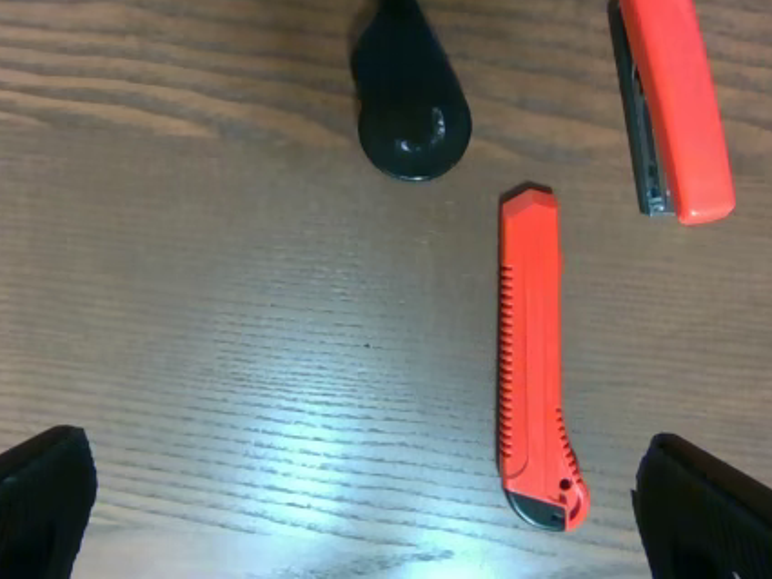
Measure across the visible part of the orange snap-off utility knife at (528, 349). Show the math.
Physical span ≈ 14.5 cm
Opposite edges: (512, 198), (549, 528)
Span in the image = √((549 − 512)² + (528 − 198)²) = 332 px
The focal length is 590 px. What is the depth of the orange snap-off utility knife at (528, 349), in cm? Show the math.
Depth = focal length × physical span / span in the image = 590 × 14.5 / 332 = 25.8 cm
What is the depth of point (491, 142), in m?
0.259
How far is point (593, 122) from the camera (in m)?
0.258
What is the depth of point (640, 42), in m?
0.227
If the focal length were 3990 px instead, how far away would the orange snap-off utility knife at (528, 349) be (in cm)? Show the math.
Depth = focal length × physical span / span in the image = 3990 × 14.5 / 332 = 174.3 cm
